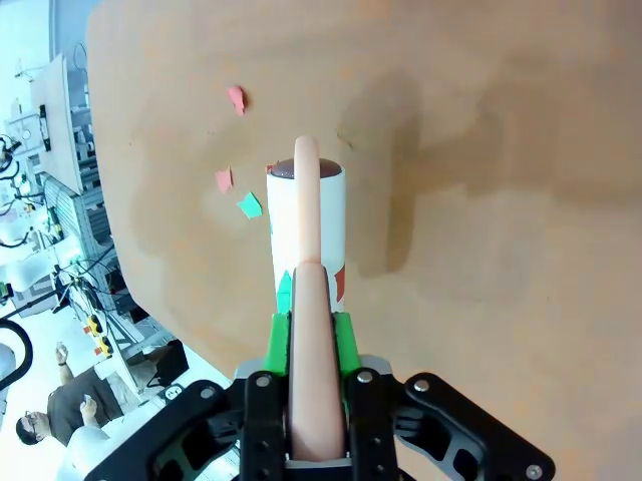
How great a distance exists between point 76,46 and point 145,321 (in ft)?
10.39

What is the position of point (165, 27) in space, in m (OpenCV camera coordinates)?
(-0.176, -0.247, 0.330)

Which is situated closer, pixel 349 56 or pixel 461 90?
pixel 461 90

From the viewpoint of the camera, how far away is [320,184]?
17.1 centimetres

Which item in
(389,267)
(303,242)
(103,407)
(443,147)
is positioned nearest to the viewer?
(303,242)

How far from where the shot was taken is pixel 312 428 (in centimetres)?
9.3

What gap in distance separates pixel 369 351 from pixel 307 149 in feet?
0.66

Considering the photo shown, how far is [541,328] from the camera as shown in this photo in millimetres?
197

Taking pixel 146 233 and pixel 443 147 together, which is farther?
pixel 146 233

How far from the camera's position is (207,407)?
0.312ft

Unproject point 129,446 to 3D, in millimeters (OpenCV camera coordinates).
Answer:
(-51, 53, 78)

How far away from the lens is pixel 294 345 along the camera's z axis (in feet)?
0.41

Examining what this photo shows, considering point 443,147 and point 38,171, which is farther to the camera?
point 38,171

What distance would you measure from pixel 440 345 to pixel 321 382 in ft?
0.57

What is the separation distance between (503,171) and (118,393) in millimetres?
2309

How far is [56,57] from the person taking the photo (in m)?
1.06

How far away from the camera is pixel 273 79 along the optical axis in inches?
10.42

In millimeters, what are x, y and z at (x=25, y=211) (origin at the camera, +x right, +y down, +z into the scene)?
(-2821, -337, 2635)

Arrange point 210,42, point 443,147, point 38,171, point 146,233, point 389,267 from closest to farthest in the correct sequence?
point 443,147
point 389,267
point 210,42
point 146,233
point 38,171

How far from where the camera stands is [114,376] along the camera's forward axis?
184.0 centimetres

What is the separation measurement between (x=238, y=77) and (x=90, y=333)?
6.027 ft

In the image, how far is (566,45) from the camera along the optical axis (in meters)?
0.14

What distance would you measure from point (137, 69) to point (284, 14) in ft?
0.88
